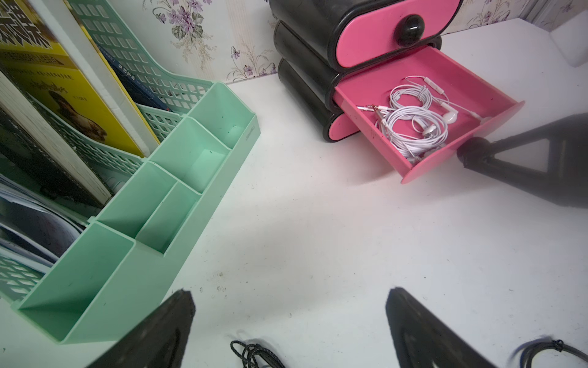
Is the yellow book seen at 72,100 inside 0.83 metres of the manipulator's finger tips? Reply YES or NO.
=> YES
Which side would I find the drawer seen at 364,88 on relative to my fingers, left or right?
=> Right
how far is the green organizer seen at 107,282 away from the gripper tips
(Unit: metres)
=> 0.184 metres
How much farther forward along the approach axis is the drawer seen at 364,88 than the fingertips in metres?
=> 0.258 metres
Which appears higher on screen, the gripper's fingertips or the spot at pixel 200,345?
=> The gripper's fingertips
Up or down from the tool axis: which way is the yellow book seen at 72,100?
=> Up
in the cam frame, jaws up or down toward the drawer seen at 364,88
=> Up
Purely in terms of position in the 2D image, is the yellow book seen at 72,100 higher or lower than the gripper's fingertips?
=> Higher
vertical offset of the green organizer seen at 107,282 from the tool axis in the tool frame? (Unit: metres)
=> Down: 0.067 metres
